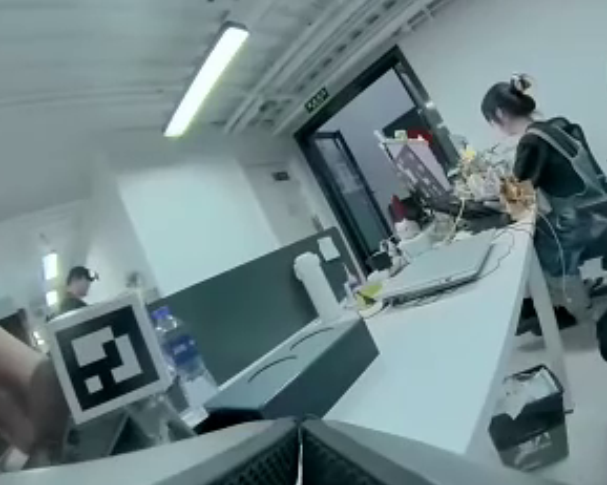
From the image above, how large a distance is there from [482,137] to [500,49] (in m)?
0.922

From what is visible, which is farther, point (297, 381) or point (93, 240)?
point (93, 240)

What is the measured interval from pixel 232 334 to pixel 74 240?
404.3cm

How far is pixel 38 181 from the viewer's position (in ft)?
8.490

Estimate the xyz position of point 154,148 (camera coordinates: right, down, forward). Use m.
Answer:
(-1.463, -0.940, 2.902)

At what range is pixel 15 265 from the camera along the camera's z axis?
3.121 m

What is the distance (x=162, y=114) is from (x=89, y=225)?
1562mm

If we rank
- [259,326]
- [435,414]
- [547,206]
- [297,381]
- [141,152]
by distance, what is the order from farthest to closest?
[141,152] > [547,206] > [259,326] > [297,381] > [435,414]

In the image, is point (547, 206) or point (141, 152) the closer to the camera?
point (547, 206)

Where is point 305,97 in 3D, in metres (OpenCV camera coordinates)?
(0.025, -1.690, 3.527)

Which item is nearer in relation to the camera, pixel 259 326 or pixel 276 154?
pixel 259 326

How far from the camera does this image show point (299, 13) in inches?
96.71

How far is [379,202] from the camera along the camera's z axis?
163.20 inches

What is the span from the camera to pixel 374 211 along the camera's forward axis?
4210 mm

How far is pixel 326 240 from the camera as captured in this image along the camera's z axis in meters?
1.071

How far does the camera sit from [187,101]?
2.247 m

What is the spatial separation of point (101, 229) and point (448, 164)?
12.513ft

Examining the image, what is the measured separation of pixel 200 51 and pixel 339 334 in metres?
2.763

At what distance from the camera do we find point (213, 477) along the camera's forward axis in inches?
2.44

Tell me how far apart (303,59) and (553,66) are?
2.405 meters

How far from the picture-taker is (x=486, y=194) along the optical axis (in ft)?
3.364

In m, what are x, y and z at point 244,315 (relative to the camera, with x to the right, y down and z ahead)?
(-0.147, 0.184, 0.771)

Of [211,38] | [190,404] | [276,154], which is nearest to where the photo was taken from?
[190,404]
